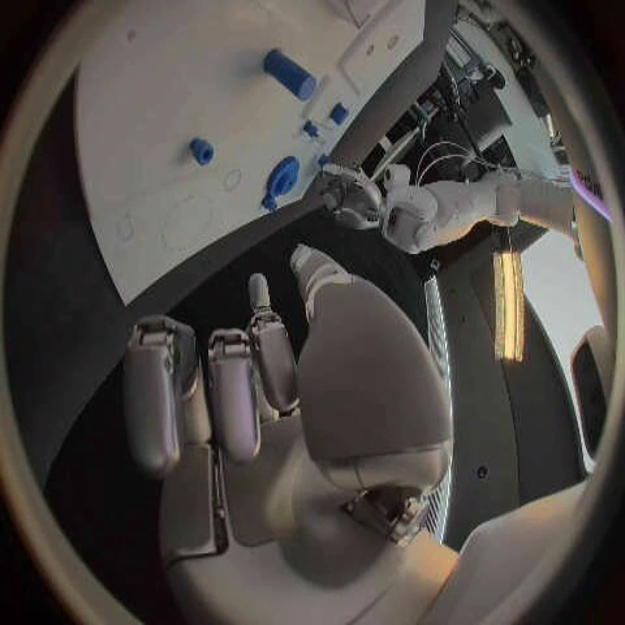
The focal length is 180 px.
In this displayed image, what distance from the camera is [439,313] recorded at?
172.9 centimetres

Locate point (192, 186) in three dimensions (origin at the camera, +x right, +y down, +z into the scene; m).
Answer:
(-0.105, -0.091, 0.123)

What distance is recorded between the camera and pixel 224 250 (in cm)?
29.0

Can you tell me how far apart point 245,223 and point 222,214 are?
3.01 inches

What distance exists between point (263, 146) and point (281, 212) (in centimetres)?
23.4

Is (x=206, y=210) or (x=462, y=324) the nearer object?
(x=206, y=210)

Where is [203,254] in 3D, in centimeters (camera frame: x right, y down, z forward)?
(-15.9, -7.1, 23.6)

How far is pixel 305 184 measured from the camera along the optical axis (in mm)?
353

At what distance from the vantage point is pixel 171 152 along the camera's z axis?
0.073m

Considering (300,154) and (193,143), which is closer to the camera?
(193,143)

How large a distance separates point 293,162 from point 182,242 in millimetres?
175

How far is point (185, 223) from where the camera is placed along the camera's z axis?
0.149m

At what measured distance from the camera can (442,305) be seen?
1.767m

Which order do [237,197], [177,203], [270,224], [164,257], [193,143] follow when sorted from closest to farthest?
[193,143], [177,203], [164,257], [237,197], [270,224]

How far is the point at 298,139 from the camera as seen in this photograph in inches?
7.93

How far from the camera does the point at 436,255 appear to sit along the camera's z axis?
81.32 inches

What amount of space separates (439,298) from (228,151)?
2447mm

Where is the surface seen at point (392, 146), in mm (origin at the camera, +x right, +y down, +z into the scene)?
(753, -1183, 1186)

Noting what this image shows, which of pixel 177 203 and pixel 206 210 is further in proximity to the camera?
pixel 206 210

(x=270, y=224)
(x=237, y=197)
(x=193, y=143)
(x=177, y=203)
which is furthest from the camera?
(x=270, y=224)

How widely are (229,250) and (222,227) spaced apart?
9.4 cm

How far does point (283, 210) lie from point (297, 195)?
4.4 centimetres

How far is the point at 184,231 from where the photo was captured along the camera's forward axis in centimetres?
15.5
